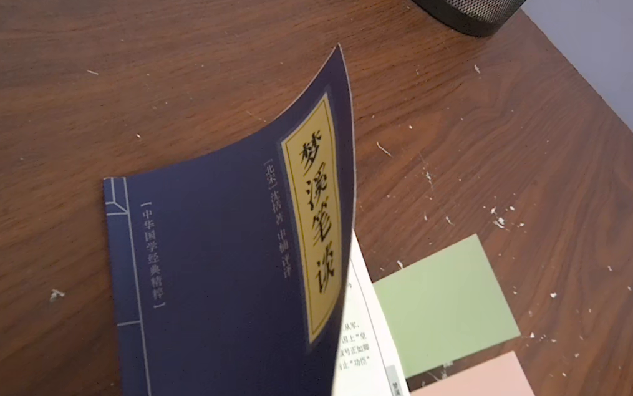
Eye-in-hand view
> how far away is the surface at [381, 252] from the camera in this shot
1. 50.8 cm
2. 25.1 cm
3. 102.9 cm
2
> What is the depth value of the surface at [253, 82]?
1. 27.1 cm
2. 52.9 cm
1
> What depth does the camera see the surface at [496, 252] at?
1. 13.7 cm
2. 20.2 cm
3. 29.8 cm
3
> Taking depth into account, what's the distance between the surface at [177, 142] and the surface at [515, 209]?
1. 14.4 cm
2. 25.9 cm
2
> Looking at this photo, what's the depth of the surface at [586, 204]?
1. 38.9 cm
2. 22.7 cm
1
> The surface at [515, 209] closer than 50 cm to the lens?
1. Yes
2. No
1
